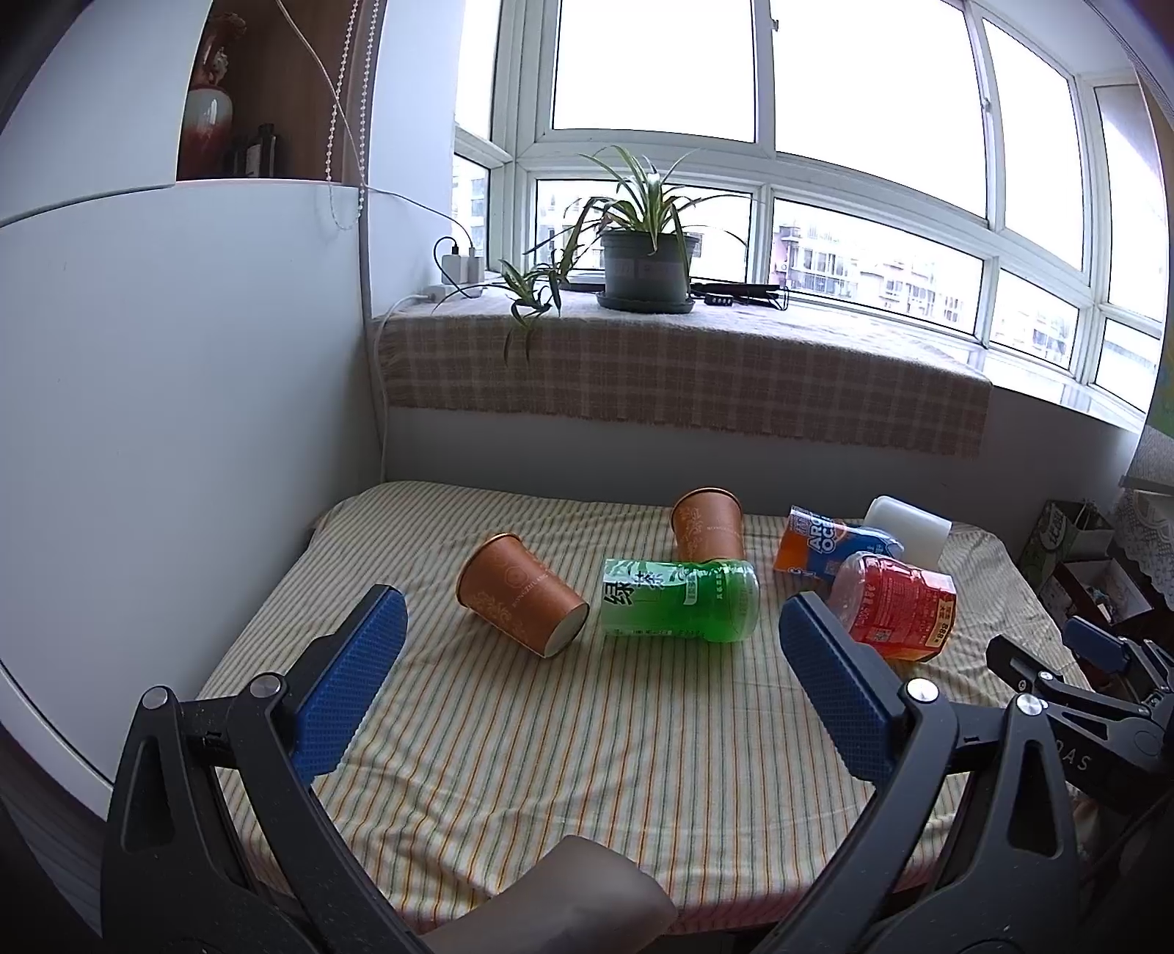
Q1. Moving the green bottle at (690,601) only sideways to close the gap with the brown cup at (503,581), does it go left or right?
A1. left

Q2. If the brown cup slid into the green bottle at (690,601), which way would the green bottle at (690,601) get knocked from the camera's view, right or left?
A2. right

